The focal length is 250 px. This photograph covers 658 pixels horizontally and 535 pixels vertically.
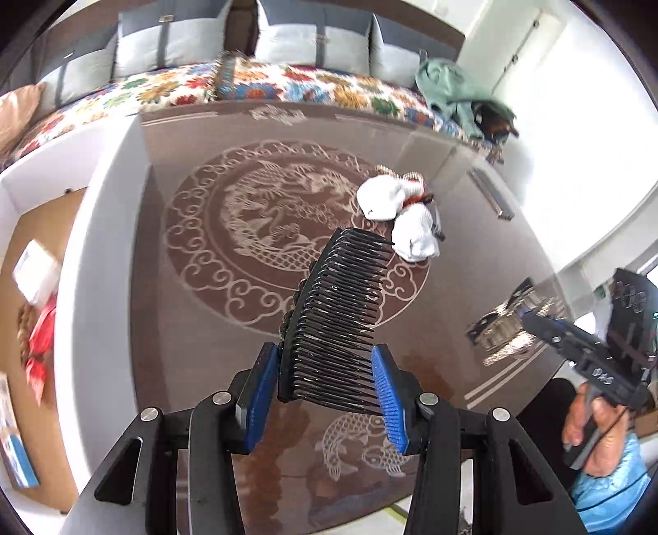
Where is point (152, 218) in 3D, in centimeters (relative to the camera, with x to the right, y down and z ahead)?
(-20.8, -8.3, 25.2)

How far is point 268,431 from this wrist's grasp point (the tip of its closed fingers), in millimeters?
119

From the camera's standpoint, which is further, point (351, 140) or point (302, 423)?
point (351, 140)

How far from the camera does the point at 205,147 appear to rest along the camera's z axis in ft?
1.077

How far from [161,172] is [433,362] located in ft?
1.445

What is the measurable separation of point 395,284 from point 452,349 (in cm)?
10.9

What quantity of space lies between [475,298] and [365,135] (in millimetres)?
381

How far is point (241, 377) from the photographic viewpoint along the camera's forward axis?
0.090 m

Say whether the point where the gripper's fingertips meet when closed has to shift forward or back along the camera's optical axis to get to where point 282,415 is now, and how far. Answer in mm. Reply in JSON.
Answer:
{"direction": "forward", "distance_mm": 71}

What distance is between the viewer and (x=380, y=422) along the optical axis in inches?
8.57

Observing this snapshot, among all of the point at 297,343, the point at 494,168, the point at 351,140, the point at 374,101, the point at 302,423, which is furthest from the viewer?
the point at 494,168

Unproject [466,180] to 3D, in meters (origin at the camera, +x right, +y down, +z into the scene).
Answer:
(0.348, -0.253, 0.498)

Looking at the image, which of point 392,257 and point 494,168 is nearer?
point 392,257

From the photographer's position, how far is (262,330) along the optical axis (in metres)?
0.232

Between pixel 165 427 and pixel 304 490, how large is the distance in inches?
6.98

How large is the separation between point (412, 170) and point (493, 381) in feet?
1.286

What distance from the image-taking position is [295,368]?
5.04 inches

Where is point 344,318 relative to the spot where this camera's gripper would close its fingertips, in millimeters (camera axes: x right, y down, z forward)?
(12, -17, 5)

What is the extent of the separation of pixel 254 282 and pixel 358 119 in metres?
0.475

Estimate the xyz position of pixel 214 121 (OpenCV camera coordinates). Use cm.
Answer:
(-20.1, -30.7, 36.9)

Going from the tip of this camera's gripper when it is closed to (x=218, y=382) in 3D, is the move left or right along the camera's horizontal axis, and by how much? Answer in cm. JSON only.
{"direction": "left", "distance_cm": 9.1}

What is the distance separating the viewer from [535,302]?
0.159 meters

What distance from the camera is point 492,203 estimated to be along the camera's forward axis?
1.593ft

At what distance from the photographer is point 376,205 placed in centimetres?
29.9

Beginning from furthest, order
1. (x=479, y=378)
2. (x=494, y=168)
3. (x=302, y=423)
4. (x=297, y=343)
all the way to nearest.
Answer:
(x=494, y=168)
(x=479, y=378)
(x=302, y=423)
(x=297, y=343)

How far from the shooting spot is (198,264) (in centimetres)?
24.3

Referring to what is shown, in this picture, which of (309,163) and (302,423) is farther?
(309,163)
